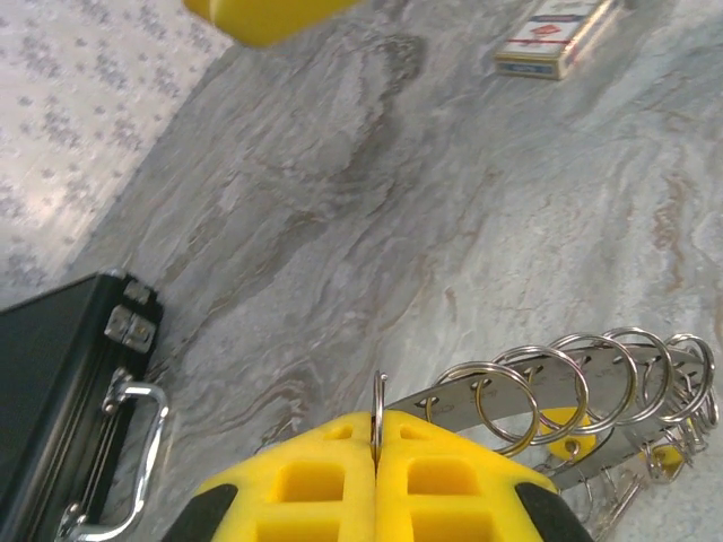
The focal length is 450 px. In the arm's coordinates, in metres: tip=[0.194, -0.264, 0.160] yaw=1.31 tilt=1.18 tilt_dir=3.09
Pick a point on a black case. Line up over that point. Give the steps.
Black case: at (66, 339)
Spot straight below the gripper: (523, 536)
Offset right in the image ≈ -0.296 m
Offset up in the image ≈ 0.137 m
Image right, in the arm's axes = (cos(yaw), sin(yaw)) = (cos(1.31), sin(1.31)) = (0.258, 0.966)
Image up, in the arm's axes = (-sin(yaw), cos(yaw)) = (-0.966, 0.258)
Move = offset right × image right + offset up × image up = -0.296 × (0.258, 0.966) + 0.137 × (-0.966, 0.258) = (-0.209, -0.251) m
Goal = tip + move = (0.194, -0.264) + (-0.209, -0.251) = (-0.015, -0.515) m
Length of the move = √((-0.209)² + (-0.251)²) = 0.327 m
Lined up to begin with (within 0.02 m)? 0.327 ≥ 0.02, so no
